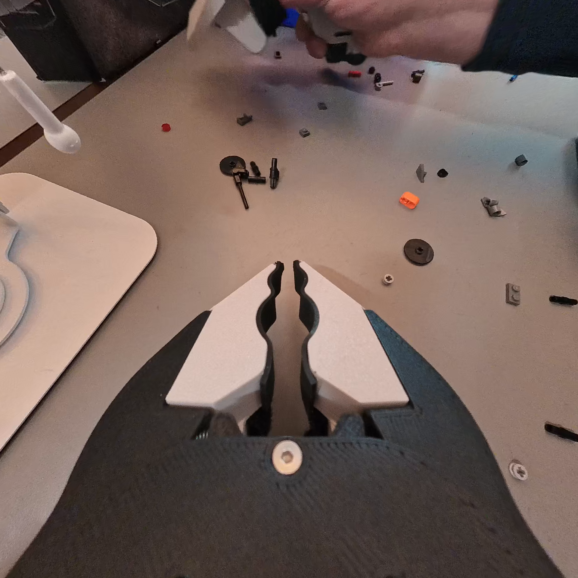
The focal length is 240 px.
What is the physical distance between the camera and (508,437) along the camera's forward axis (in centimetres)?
14.7

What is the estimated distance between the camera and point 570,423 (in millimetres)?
151

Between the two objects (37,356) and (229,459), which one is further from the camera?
(37,356)

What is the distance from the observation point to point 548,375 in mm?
162

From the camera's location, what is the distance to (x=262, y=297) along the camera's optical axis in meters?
0.102

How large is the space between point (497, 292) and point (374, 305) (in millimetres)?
98

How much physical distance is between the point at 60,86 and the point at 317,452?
425mm

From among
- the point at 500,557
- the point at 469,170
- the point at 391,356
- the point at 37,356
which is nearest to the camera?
the point at 500,557

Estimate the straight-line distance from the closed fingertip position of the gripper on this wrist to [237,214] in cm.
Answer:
8.6

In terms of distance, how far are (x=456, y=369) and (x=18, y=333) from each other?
0.287 metres

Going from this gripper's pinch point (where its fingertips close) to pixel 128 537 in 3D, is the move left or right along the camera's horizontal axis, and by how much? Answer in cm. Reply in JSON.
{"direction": "left", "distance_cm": 2.6}

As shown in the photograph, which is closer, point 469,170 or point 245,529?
point 245,529

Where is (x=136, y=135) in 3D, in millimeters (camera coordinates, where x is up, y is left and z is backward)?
(153, 152, -242)

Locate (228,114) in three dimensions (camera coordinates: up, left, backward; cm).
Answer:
(18.7, 6.4, -26.0)

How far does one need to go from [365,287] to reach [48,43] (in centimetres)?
38.9

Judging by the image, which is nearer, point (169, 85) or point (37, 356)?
point (37, 356)

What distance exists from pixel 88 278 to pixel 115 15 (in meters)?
0.300

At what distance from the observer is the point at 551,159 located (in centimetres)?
25.2

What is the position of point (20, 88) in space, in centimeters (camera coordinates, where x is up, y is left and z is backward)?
(6.7, 9.0, -8.1)

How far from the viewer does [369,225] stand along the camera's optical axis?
20.8 cm

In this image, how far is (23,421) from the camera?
0.137 metres

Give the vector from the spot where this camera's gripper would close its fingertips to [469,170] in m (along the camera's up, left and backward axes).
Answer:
(0.103, -0.180, -0.089)

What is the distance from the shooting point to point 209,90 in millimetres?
277

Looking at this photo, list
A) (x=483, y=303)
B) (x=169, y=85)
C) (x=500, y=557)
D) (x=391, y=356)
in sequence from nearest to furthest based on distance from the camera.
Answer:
(x=500, y=557) → (x=391, y=356) → (x=483, y=303) → (x=169, y=85)

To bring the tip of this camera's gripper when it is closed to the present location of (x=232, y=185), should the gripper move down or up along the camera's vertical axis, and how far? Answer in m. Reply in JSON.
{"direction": "up", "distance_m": 0.079}

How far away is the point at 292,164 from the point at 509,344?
22.9 cm

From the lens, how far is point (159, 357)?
7.5cm
